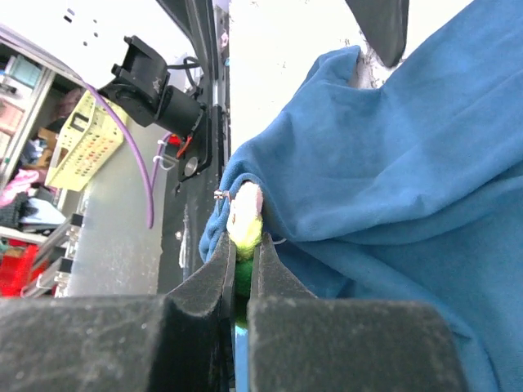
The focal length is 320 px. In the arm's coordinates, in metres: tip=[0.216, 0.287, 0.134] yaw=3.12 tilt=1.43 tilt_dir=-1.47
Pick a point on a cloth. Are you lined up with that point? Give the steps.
Cloth: at (391, 184)
Spot straight below the gripper: (251, 240)
Offset right in the picture ≈ 0.041 m
Offset up in the picture ≈ 0.053 m
Picture right, in the arm's axes = (cos(yaw), sin(yaw)) = (cos(3.12), sin(3.12)) = (-1.000, 0.022)
Picture up, in the arm's axes = (-sin(yaw), cos(yaw)) = (-0.022, -1.000)
Move = offset right × picture right + offset up × picture up = 0.041 × (-1.000, 0.022) + 0.053 × (-0.022, -1.000) = (-0.042, -0.052) m
Goal = tip + move = (0.216, 0.287) + (-0.042, -0.052) = (0.174, 0.235) m
Length of the move = √((-0.042)² + (-0.052)²) = 0.067 m
Lined up (within 0.02 m)? 0.067 ≥ 0.02, so no
